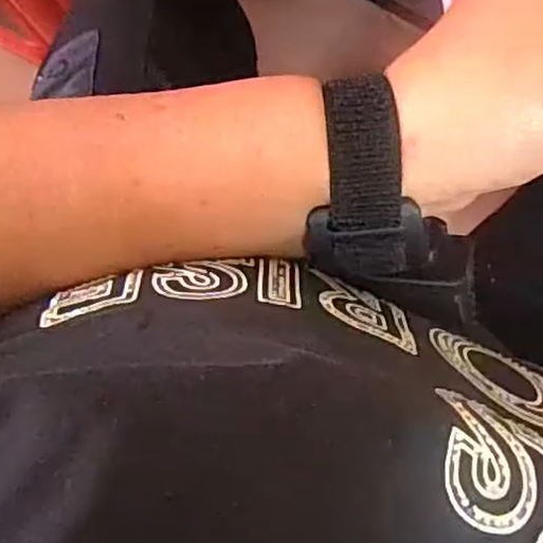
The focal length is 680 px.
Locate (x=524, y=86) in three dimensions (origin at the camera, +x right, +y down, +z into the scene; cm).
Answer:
(7.3, -5.3, 19.3)

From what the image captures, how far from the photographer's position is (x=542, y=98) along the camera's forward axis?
0.193m

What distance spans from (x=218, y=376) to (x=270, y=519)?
30 millimetres

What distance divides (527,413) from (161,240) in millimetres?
121

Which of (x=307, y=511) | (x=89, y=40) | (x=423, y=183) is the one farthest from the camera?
(x=89, y=40)

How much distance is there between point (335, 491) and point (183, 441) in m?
0.037

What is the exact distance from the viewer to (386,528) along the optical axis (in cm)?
15.9

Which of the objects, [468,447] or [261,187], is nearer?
[468,447]

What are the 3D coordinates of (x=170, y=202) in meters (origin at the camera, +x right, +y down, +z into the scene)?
(-0.031, -0.022, 0.210)

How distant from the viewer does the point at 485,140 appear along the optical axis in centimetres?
20.0

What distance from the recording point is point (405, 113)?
0.201 meters

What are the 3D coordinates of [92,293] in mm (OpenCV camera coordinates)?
(-54, 6, 209)

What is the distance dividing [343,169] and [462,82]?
4.3 cm

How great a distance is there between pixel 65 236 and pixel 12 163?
0.028 metres

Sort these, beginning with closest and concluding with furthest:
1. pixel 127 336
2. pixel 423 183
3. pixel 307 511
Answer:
pixel 307 511 < pixel 127 336 < pixel 423 183

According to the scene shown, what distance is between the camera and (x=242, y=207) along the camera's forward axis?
21.0cm

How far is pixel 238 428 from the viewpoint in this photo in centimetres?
14.9

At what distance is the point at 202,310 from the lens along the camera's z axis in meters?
0.196

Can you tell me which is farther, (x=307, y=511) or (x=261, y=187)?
(x=261, y=187)

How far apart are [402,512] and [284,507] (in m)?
0.029

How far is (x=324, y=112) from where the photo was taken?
20.6cm

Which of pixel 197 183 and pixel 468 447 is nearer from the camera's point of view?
pixel 468 447

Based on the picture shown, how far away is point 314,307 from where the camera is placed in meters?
0.211
